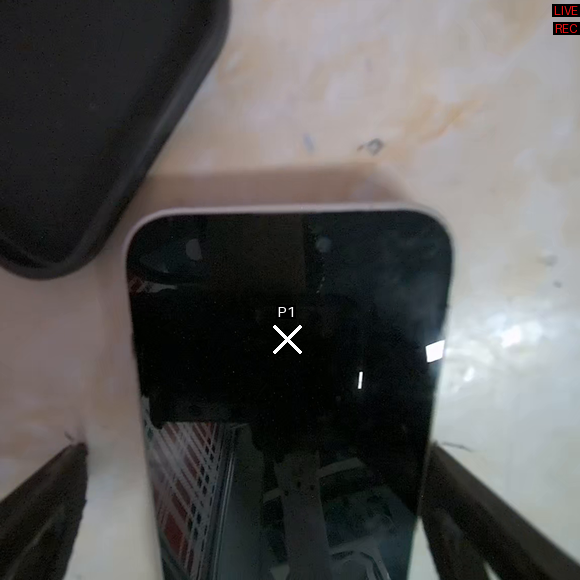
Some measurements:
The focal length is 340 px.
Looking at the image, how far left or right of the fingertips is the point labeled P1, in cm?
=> To line the gripper up with the point labeled P1, it needs to move 1.0 centimetres right.
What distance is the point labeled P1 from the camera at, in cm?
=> Measured from the camera, the point labeled P1 is 7.9 centimetres away.
